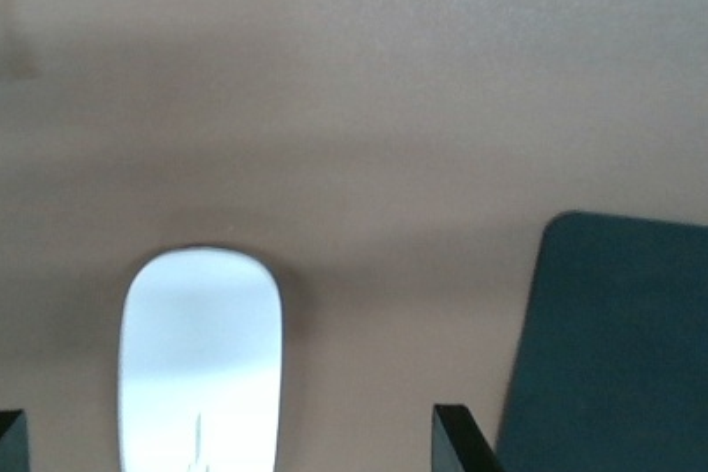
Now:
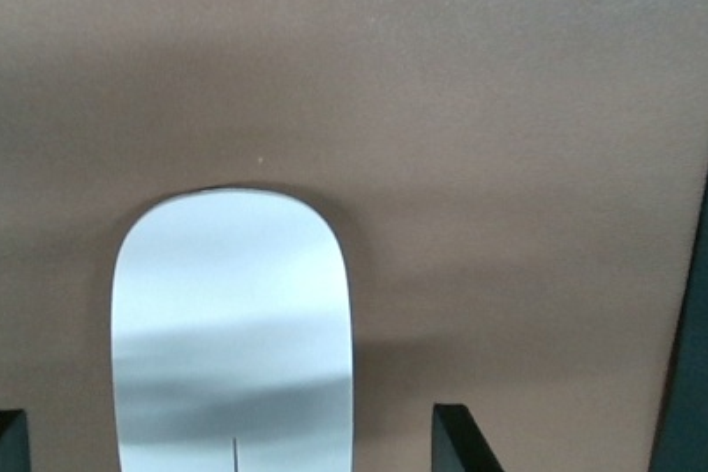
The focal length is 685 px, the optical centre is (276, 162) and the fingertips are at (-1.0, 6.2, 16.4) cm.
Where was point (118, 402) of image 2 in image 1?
[119, 388]
